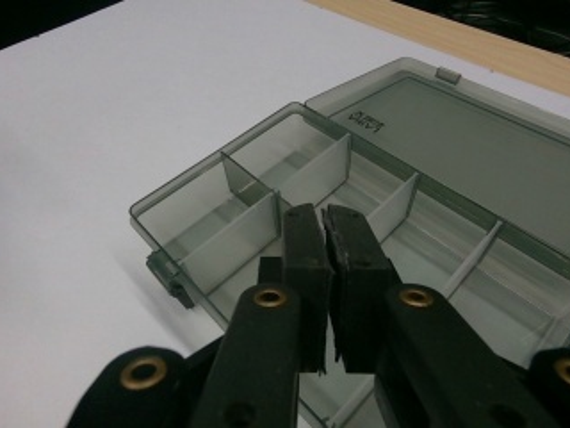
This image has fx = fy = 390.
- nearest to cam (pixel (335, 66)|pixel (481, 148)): pixel (481, 148)
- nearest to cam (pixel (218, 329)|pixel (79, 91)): pixel (218, 329)
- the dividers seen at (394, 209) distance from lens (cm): 21.5
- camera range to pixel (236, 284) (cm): 22.2
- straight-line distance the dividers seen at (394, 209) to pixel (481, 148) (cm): 10.6
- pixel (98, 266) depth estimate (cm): 23.6
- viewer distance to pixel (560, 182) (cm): 24.8
